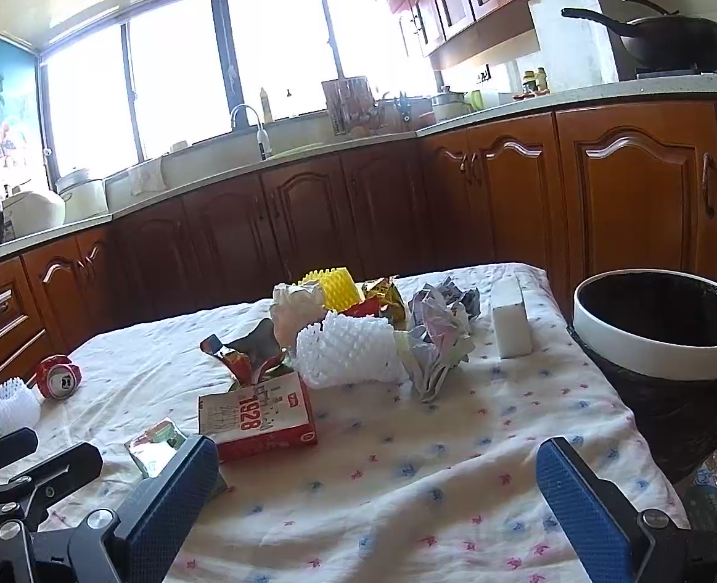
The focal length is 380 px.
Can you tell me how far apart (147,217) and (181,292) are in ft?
1.235

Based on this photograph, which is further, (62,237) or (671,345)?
(62,237)

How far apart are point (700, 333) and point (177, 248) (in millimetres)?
1725

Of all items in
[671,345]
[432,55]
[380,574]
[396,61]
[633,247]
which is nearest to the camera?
[380,574]

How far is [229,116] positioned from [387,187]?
112.3 cm

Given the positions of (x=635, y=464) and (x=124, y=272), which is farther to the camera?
(x=124, y=272)

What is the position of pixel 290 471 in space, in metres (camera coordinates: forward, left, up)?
(0.232, 0.047, -0.119)

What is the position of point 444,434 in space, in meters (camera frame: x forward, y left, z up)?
(0.234, -0.057, -0.094)

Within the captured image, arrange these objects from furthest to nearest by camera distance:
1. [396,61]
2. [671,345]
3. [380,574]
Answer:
[396,61], [671,345], [380,574]

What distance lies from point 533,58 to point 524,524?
6.150 ft

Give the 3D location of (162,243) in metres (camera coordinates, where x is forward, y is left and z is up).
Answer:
(1.516, 0.866, 0.225)

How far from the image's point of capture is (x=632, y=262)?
0.660 m

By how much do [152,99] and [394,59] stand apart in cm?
153.2

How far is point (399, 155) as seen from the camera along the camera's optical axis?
1637 mm

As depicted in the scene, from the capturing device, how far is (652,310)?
339 mm

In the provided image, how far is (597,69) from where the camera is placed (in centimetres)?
84.7

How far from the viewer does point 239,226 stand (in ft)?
5.166

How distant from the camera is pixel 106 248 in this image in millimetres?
1351

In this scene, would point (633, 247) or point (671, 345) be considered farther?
point (633, 247)

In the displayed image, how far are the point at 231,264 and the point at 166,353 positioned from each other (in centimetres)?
117.6

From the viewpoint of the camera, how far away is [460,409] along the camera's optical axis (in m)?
0.253

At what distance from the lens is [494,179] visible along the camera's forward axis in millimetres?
1134

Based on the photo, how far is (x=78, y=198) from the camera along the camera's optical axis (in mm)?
1428
